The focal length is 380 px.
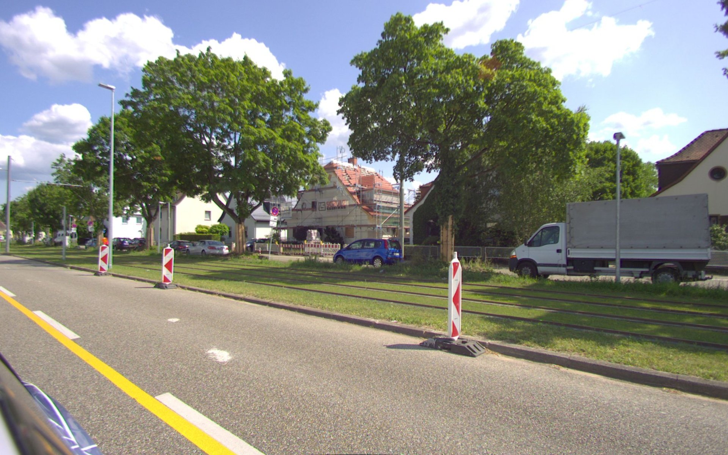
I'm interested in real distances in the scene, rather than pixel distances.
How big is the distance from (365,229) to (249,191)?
15754 millimetres

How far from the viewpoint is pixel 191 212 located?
62.2 metres

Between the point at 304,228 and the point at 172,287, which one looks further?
the point at 304,228

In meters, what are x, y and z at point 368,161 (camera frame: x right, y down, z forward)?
(0.51, -3.21, 19.38)

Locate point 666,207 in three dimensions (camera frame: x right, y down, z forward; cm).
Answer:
(941, -56, 1155)

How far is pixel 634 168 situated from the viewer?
38.3 m

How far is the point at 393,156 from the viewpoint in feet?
63.1

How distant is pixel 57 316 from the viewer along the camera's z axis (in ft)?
22.6

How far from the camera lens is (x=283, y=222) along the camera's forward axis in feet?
151

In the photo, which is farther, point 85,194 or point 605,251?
point 85,194

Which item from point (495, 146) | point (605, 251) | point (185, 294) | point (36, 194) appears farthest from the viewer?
point (36, 194)

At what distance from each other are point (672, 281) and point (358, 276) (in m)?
10.0

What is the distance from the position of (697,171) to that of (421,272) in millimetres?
18420

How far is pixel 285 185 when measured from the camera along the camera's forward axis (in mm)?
29797

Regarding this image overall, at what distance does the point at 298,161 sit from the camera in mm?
25691

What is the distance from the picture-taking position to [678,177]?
2321 centimetres

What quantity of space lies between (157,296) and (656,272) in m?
14.7

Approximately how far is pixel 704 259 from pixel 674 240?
0.86m

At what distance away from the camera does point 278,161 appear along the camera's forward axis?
28.7 metres

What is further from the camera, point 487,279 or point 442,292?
point 487,279

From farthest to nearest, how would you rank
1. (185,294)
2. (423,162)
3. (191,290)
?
(423,162) > (191,290) > (185,294)

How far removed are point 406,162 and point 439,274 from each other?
8.58m

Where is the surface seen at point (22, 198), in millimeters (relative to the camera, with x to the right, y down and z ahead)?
(-68897, -5599, 77697)
